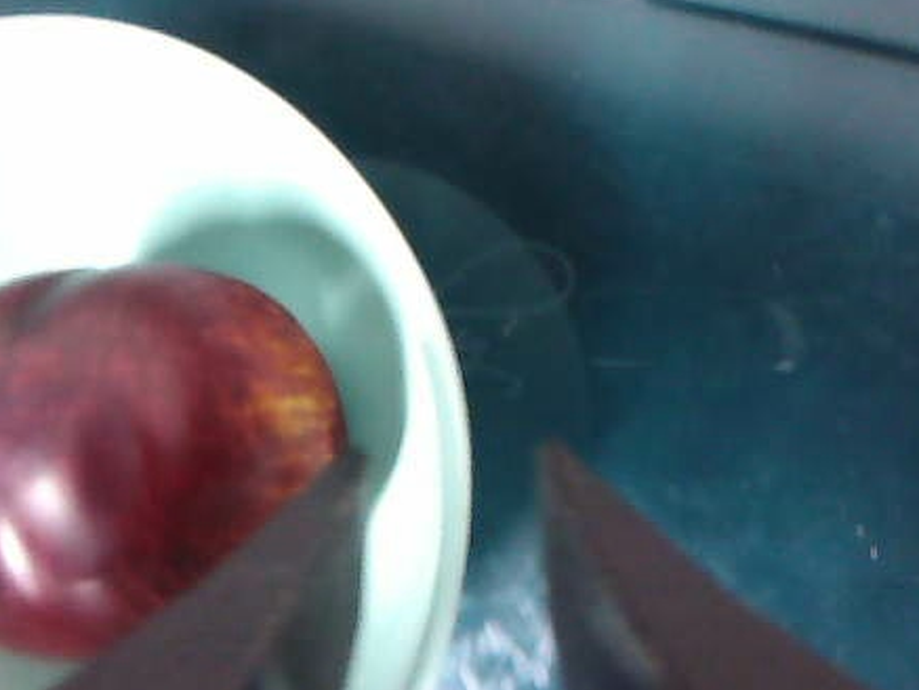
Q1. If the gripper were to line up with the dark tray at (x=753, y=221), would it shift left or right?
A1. Right.

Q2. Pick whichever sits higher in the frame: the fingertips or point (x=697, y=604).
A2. The fingertips.

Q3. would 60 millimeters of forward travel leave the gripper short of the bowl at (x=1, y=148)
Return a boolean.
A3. False

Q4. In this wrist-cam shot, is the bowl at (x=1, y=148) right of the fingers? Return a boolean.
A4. False

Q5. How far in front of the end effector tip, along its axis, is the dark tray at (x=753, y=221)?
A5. ~4.0 centimeters.

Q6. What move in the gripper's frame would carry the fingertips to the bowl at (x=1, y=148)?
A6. Left by 6.6 centimeters, up by 3.6 centimeters, forward by 3.0 centimeters.

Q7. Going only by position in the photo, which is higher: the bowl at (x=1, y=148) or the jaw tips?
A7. The bowl at (x=1, y=148).

